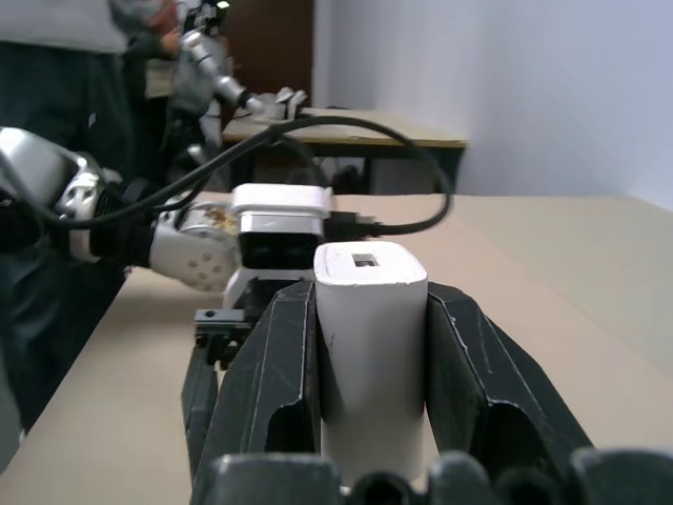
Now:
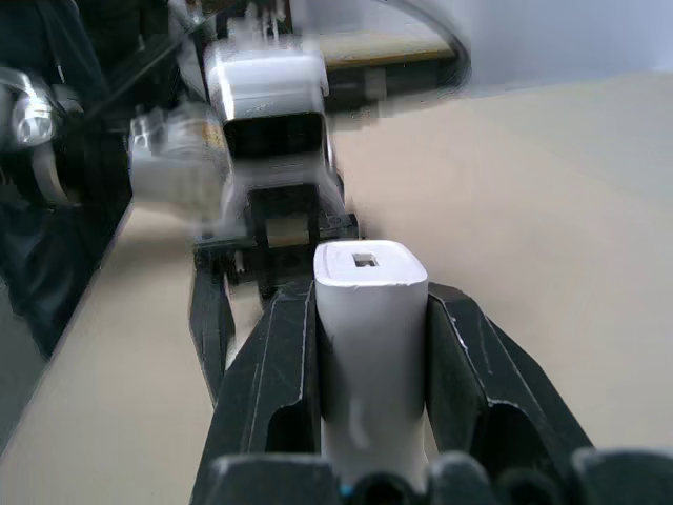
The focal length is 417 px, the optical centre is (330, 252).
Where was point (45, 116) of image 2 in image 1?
[90, 186]
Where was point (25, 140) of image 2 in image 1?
[69, 203]
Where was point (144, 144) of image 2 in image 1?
[168, 220]
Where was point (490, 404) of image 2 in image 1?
on the gripper
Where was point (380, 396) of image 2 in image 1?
moved
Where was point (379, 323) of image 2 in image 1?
moved
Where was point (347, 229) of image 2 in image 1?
hidden
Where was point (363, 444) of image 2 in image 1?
moved
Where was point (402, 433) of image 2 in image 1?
on the gripper
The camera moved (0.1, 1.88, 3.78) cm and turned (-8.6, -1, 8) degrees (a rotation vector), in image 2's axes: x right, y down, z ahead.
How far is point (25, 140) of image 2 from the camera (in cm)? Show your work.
Match in image 1: (69, 203)
Lens distortion: small
With the camera's turn undone = (69, 203) rotated by (8.6, 1, -8) degrees = (65, 176)
Parallax in x = 65 - 25 = 40 px
Pixels from centre = 65 - 330 = -265 px
Depth = (focal length * move right - pixels from centre * move ahead) / parallax = (417 * 0.1 - (-265) * 3.78) / 40 = (41.7 - (-1001.7)) / 40 = 1043.4 / 40 = 26.1 cm
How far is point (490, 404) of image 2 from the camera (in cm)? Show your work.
Match in image 1: it moves with the camera, so can't triangulate
Estimated depth: about 6.0 cm
